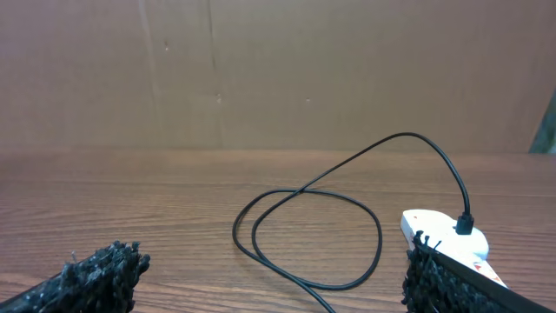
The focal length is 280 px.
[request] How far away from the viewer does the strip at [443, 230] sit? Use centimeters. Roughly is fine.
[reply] Maybe 30 centimeters.
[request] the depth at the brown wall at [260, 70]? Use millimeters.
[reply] Maybe 584 millimeters.
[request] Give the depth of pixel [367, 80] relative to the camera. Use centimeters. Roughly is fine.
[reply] The camera is 57 centimeters from pixel [367, 80].
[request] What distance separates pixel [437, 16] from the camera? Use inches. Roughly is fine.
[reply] I'd estimate 20 inches.
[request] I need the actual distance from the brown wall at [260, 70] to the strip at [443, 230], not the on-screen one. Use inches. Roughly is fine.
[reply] Roughly 17 inches.
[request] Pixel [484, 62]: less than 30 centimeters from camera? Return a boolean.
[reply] False
